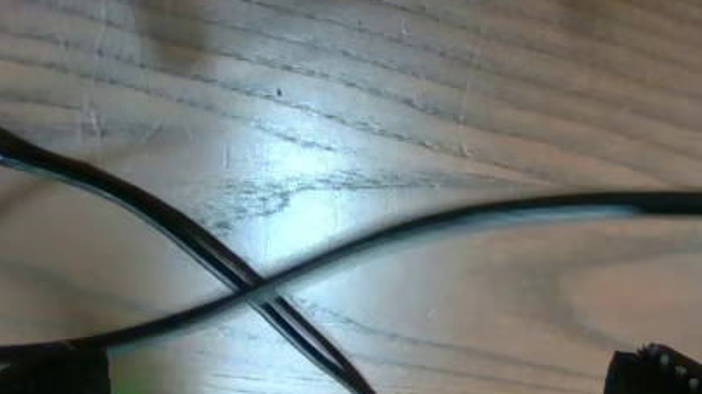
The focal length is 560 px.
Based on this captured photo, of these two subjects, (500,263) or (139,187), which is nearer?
(139,187)

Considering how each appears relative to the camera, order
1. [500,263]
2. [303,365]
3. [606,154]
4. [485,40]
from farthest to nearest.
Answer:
[303,365] → [500,263] → [606,154] → [485,40]

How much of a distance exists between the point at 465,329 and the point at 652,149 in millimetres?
86

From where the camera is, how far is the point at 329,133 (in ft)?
0.49

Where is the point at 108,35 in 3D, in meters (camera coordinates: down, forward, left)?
(-0.037, 0.129, 0.056)

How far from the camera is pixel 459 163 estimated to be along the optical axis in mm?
159

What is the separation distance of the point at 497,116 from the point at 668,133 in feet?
0.17

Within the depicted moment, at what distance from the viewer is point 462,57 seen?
5.51 inches

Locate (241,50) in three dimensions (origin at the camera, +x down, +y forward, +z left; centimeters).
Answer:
(-3.5, 13.4, 2.6)

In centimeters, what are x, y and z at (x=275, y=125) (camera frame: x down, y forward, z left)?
(-1.9, 14.7, 2.0)

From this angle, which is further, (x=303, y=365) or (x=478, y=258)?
(x=303, y=365)

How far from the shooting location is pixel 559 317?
201 mm

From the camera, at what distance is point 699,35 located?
0.464ft

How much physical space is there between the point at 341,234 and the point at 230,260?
0.03m

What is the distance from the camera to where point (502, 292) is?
19.1 centimetres

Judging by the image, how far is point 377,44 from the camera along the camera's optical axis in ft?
0.45

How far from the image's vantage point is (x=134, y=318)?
0.18 meters

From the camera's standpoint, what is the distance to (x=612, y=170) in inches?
6.48

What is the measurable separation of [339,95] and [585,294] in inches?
4.57

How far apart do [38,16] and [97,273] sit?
0.258ft

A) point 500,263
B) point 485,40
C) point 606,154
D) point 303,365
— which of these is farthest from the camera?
point 303,365

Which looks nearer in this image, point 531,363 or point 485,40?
point 485,40

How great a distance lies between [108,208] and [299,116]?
61 mm
